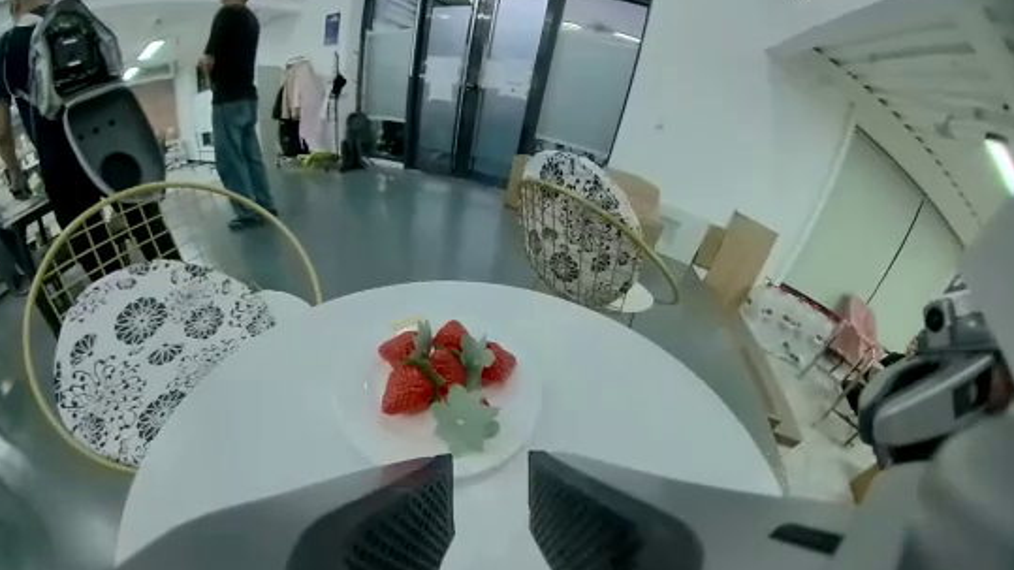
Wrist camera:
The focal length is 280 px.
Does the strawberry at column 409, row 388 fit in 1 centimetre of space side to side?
No

